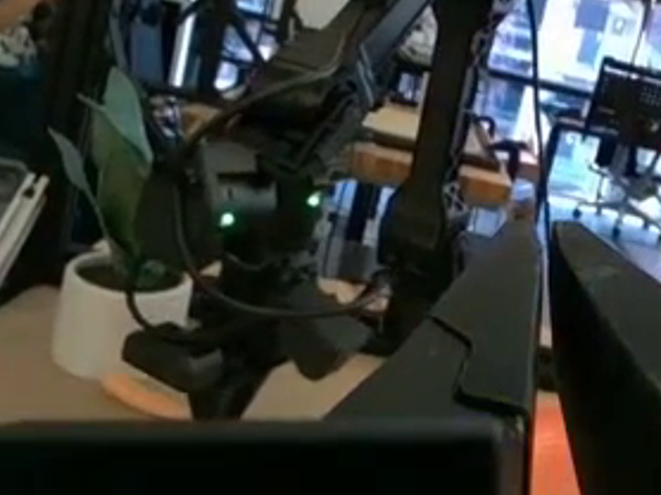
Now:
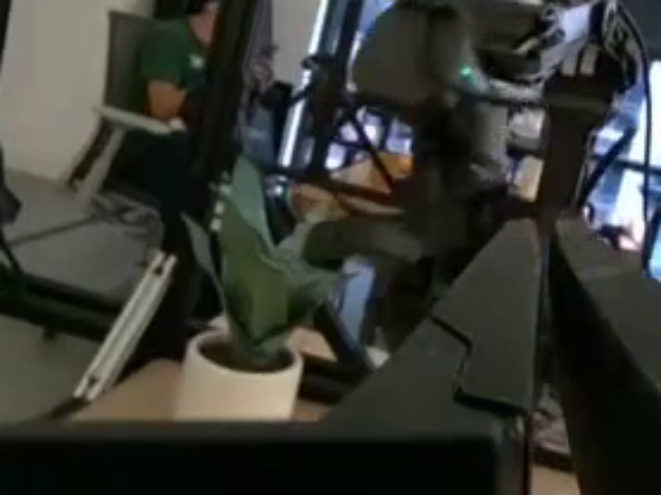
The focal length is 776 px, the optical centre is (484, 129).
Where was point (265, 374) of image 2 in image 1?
[152, 293]
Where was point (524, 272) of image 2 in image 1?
on the gripper
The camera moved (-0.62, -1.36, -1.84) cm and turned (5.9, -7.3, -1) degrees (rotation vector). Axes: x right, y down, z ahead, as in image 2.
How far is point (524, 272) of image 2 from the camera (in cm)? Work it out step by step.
In image 1: it moves with the camera, so can't triangulate
Estimated depth: about 8.6 cm
